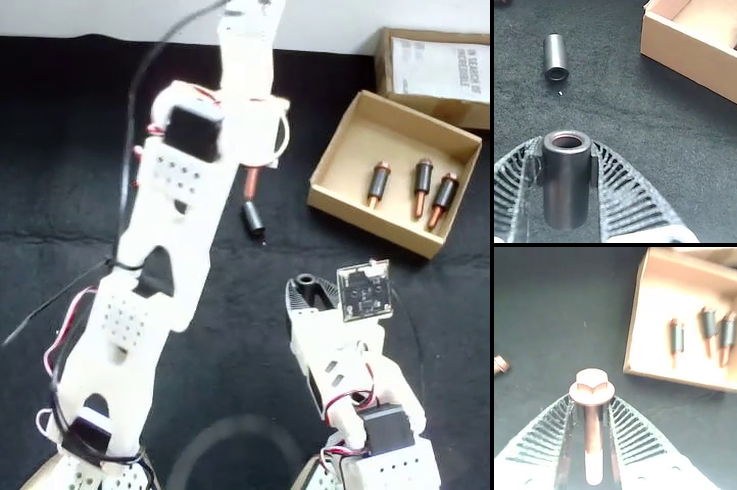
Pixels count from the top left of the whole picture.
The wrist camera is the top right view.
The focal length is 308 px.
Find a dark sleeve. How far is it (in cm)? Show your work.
Location: (566, 186)
Edge pixels: (559, 229), (569, 130)
Size in the image = sqrt((569 - 559)^2 + (229 - 130)^2) = 100 px
True size: about 4.2 cm
Distance from the camera = focal length * true size / size in the image = 308 * 4.2 / 100 = 12.9 cm
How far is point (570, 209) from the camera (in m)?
0.127
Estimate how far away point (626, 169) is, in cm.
10.9
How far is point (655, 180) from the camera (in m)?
0.195
